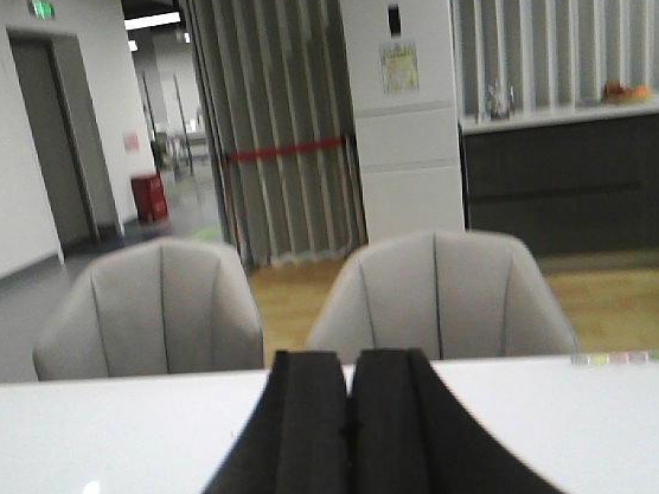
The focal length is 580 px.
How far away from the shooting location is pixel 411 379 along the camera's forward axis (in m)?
0.104

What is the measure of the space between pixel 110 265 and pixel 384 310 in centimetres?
64.7

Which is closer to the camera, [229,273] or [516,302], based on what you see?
[516,302]

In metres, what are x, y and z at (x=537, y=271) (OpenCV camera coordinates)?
(0.377, 0.045, 1.057)

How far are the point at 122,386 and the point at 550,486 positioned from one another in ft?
3.461

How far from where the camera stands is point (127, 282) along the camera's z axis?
1349 millimetres

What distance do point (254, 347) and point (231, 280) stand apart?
0.165 metres

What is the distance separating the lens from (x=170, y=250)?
136.3 cm

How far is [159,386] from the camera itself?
1015 mm

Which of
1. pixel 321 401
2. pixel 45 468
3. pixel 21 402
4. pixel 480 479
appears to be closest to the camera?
pixel 480 479

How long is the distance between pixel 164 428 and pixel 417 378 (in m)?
0.861

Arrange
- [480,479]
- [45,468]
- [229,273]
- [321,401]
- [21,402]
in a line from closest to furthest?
[480,479] < [321,401] < [45,468] < [21,402] < [229,273]

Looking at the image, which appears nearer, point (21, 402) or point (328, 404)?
point (328, 404)

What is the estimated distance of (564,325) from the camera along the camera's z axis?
0.987 metres

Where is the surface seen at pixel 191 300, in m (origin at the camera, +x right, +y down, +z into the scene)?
(-0.312, 0.120, 1.328)

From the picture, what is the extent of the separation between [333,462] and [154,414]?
3.004ft

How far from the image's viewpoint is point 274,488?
0.077 metres

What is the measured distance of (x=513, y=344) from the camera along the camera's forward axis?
104.4cm

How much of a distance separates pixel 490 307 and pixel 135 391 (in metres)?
0.646

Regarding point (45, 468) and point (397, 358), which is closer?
point (397, 358)

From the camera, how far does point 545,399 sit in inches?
32.32

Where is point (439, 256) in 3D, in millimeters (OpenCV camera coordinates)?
(217, 19, 1152)

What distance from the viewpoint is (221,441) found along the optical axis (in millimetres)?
830
